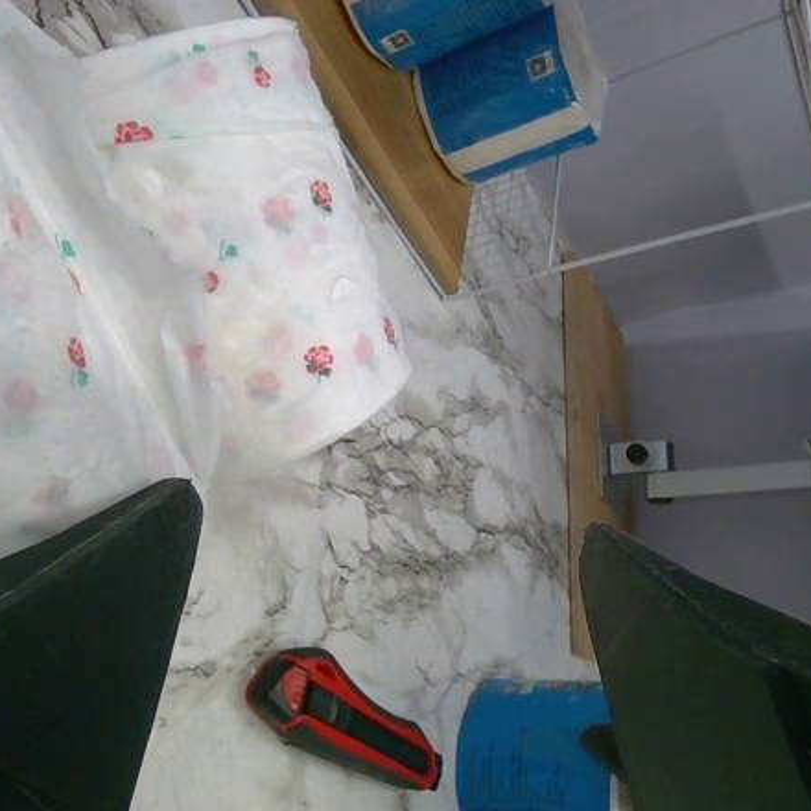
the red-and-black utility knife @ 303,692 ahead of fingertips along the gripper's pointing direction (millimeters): 37
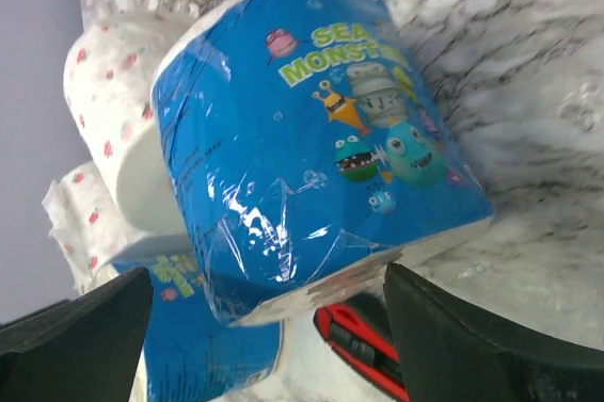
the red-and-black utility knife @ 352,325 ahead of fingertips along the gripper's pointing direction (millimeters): 20
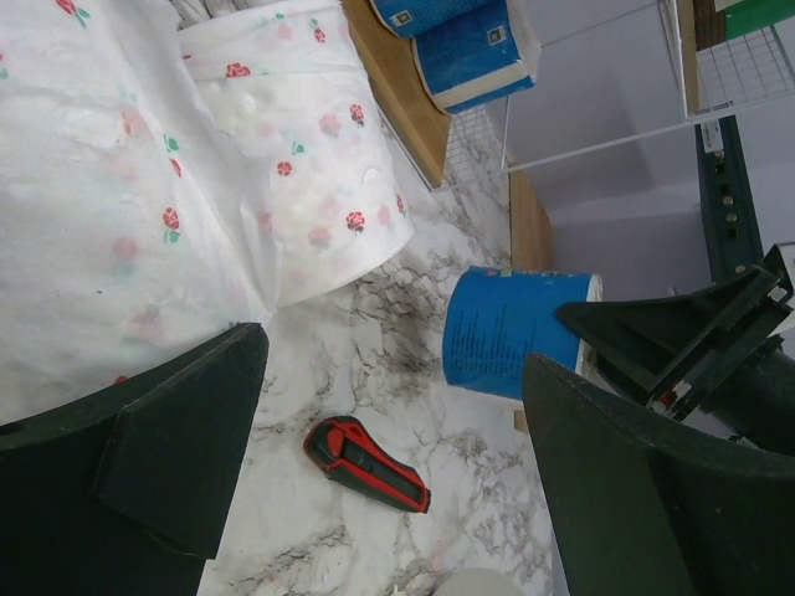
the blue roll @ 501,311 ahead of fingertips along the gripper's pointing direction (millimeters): 146
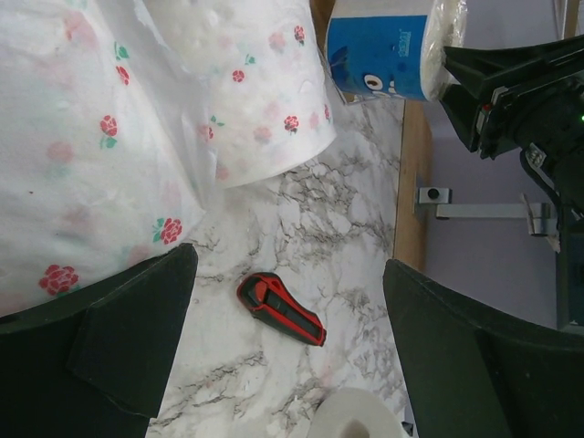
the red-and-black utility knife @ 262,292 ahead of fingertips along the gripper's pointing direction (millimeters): 70
